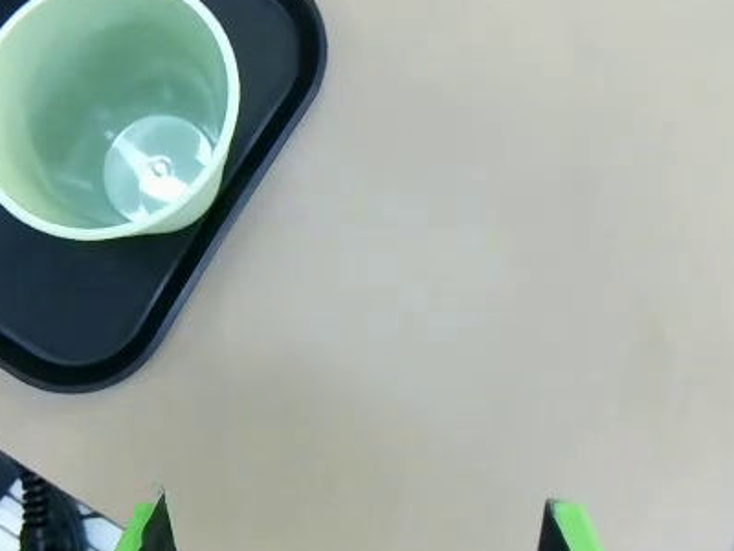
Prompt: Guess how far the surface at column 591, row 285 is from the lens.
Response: 0.392 meters

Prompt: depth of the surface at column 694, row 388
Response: 0.410 meters

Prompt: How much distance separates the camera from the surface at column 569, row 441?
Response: 0.392 meters

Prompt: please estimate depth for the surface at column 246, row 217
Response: 0.354 meters

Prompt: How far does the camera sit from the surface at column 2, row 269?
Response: 0.326 meters

